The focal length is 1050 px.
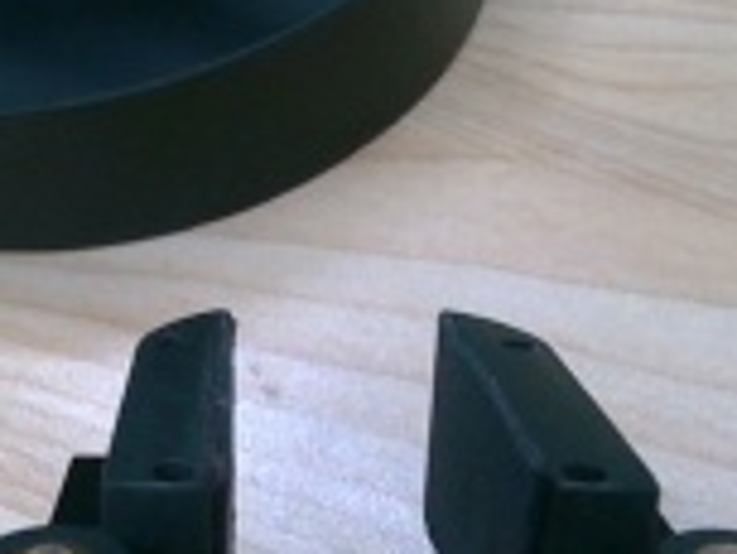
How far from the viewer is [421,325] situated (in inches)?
5.98

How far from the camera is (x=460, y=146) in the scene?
0.173 meters

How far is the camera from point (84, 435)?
0.462 ft

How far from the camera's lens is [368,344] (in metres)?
0.150

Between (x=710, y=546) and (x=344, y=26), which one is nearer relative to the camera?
(x=710, y=546)

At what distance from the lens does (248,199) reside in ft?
0.537

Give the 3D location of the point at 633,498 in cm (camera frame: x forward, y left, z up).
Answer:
(7.6, -1.9, -1.6)

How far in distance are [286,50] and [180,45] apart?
49 millimetres

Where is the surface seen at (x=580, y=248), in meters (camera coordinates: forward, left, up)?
(0.160, -0.031, 0.004)

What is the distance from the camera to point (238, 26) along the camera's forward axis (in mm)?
190

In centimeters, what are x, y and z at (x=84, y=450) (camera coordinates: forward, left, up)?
(14.0, 3.9, -2.4)

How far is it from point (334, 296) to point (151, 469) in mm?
81

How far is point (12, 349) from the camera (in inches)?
5.92

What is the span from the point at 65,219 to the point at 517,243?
0.068 m

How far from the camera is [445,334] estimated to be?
0.346 feet

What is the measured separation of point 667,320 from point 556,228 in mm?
22

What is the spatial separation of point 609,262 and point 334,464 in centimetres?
5.2

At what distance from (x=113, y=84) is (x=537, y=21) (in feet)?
0.245

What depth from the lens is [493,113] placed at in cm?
17.8
